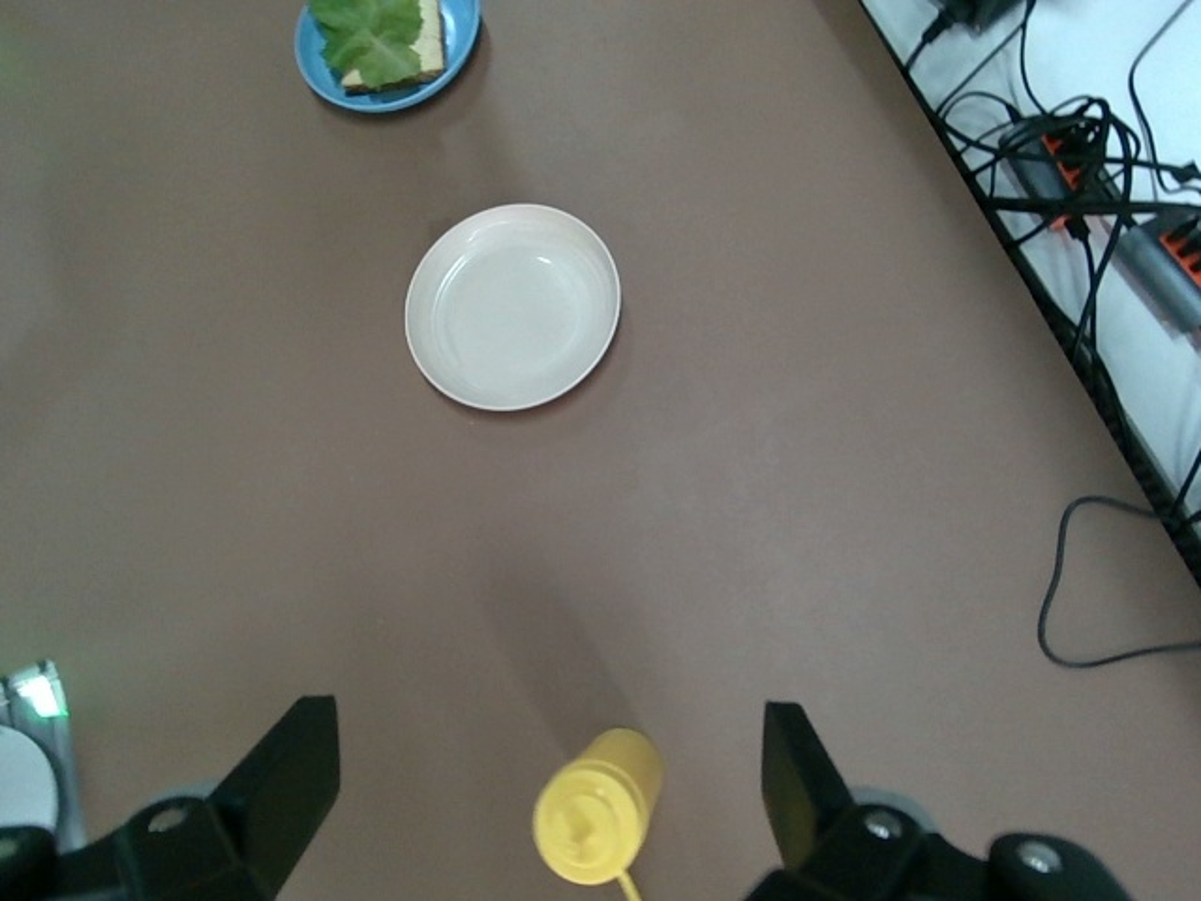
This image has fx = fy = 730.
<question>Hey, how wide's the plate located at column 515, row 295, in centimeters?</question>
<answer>19.6 cm</answer>
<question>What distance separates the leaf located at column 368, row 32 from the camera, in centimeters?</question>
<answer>73.1 cm</answer>
